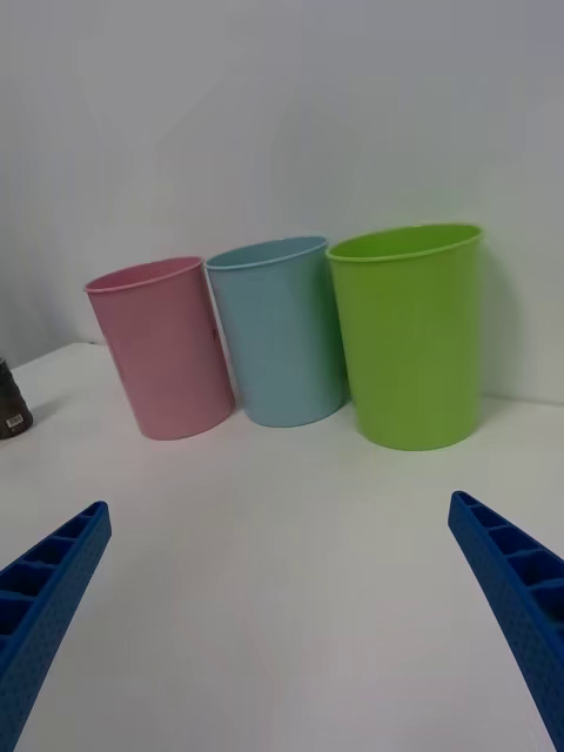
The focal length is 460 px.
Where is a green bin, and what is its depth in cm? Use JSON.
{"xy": [411, 335], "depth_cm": 44.3}
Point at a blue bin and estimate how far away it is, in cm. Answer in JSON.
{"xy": [282, 330], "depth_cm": 54.0}
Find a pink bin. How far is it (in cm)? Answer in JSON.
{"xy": [165, 347], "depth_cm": 59.6}
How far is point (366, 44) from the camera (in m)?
0.457
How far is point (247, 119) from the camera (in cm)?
58.0
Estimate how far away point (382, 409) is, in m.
0.505
